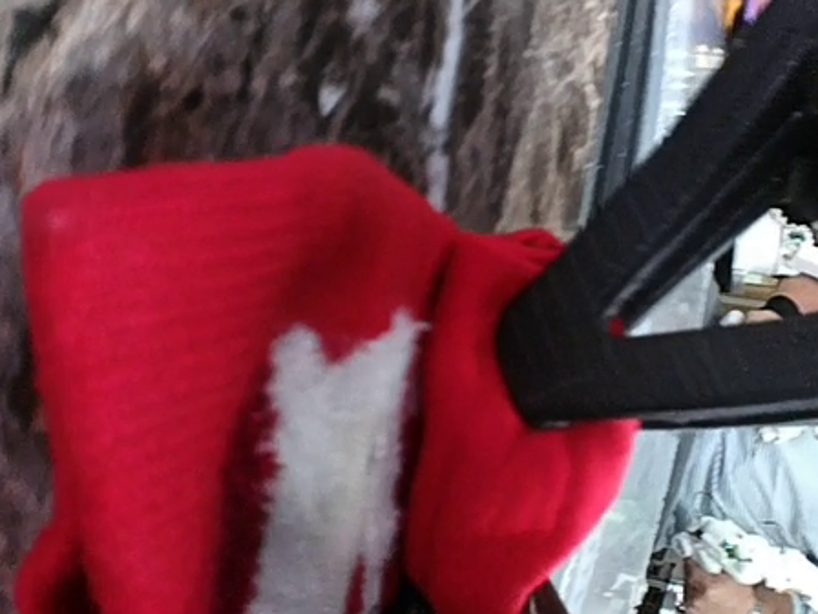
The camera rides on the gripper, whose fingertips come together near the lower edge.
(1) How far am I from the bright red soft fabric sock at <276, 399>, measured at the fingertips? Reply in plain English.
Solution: Straight-line range from the fingertips to the bright red soft fabric sock at <276, 399>: 2.2 in.
